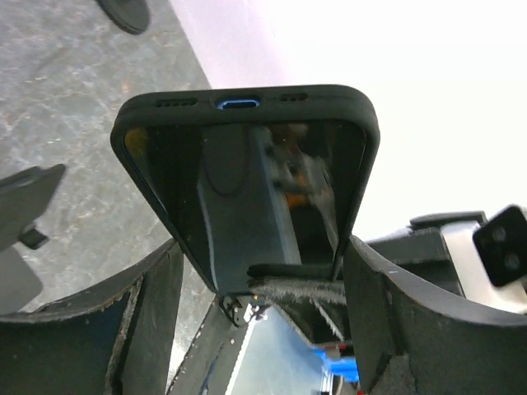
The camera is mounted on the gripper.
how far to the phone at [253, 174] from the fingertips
5.5 centimetres
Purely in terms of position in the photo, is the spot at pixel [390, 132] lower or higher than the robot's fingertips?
higher
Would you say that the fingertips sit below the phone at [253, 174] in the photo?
yes
